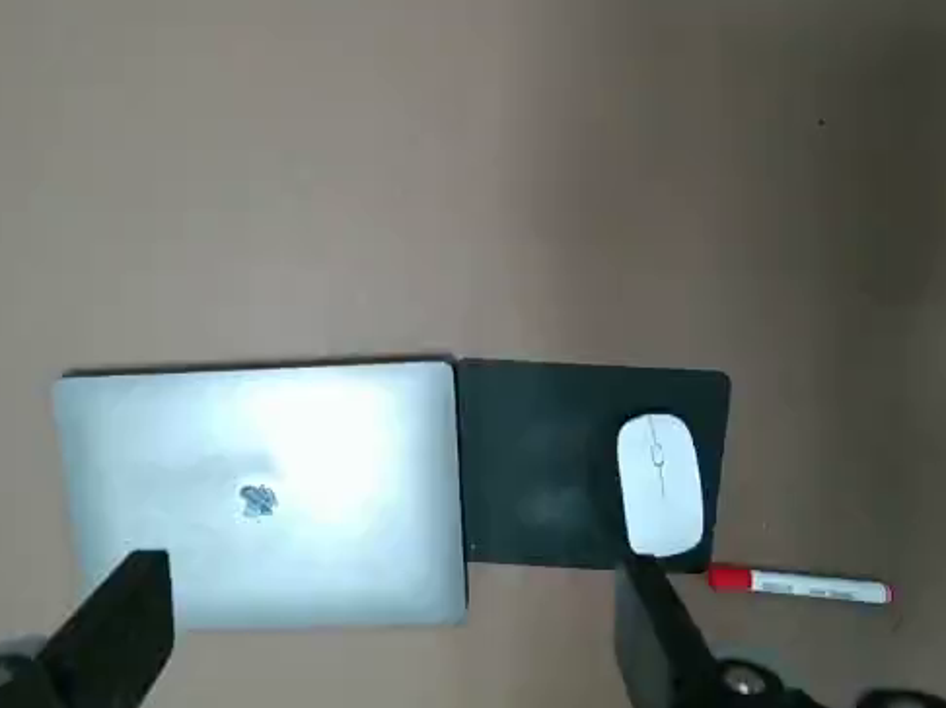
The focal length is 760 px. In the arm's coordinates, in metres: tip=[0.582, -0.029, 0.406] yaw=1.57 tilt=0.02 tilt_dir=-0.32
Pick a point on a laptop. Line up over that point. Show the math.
Laptop: pixel (294, 489)
Where the gripper would land: (441, 304)
Gap right in the image ≈ -0.112 m
Gap up in the image ≈ -0.141 m
Image right, in the arm's axes = (cos(yaw), sin(yaw)) = (cos(1.57), sin(1.57)) = (0.001, 1.000)
Image up, in the arm's axes = (-sin(yaw), cos(yaw)) = (-1.000, 0.001)
Move = gap right × image right + gap up × image up = -0.112 × (0.001, 1.000) + (-0.141) × (-1.000, 0.001) = (0.141, -0.112) m
Target = tip + move = (0.582, -0.029) + (0.141, -0.112) = (0.723, -0.141) m
Length of the move = √(0.141² + (-0.112)²) = 0.180 m
Lined up before moving (within 0.02 m)? 0.180 ≥ 0.02, so no
